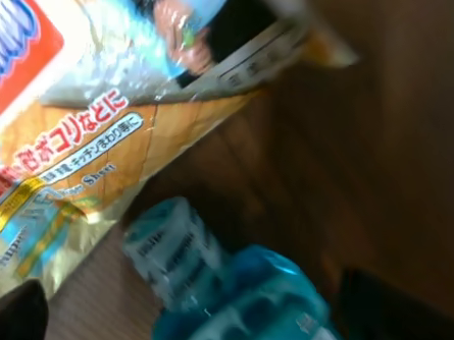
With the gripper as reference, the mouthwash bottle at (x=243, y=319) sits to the right.
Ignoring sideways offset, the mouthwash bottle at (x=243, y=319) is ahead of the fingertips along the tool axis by 0.6in.
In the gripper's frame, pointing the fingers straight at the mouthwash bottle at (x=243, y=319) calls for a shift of 0.9in right and 0.9in down.
